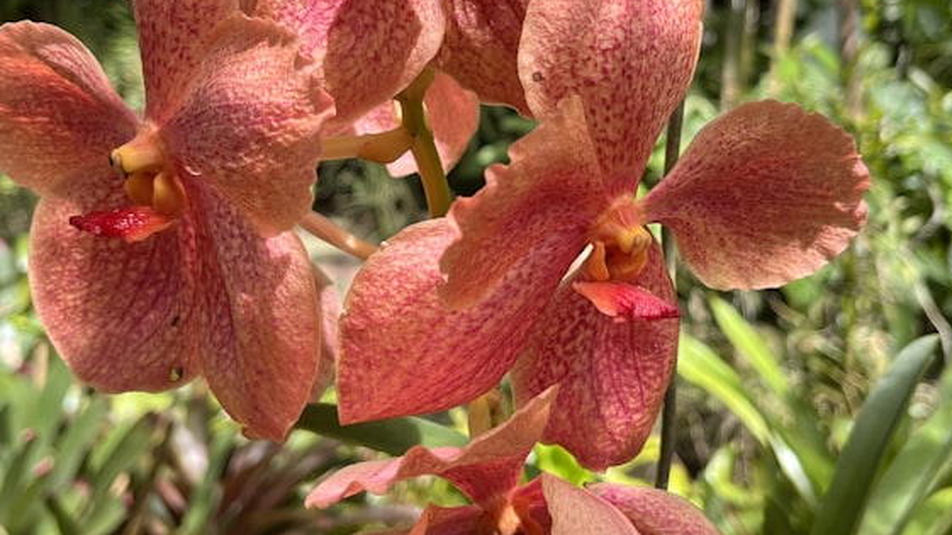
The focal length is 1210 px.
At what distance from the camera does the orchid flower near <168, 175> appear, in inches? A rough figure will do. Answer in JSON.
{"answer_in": 8}
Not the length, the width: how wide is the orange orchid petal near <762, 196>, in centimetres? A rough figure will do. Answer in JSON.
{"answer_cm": 3}
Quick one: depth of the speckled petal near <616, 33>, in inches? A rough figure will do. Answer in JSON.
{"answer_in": 7}
